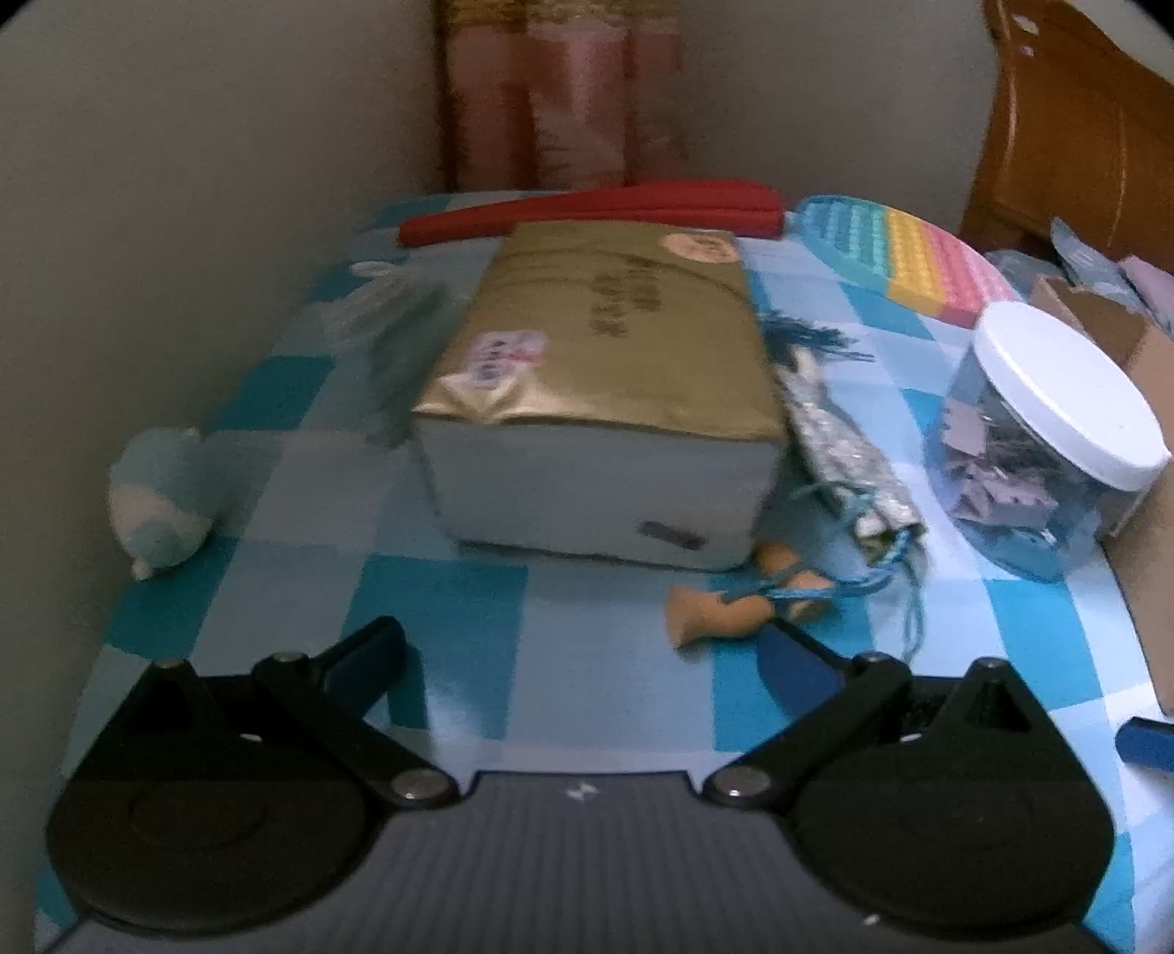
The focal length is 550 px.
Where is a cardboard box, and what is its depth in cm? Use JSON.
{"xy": [601, 409], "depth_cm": 12.8}
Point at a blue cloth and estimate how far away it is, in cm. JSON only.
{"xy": [548, 664], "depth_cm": 14.7}
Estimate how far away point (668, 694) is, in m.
0.14
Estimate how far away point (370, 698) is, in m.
0.11
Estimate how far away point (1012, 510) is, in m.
0.15
